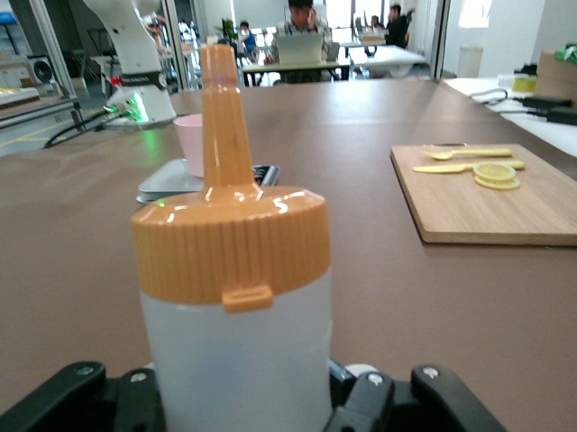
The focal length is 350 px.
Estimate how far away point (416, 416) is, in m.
0.095
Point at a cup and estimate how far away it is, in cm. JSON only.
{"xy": [189, 125], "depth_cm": 52.1}
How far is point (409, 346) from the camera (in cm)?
28.1
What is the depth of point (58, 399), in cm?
8.8
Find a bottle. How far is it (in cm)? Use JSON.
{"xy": [233, 258], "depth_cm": 7.7}
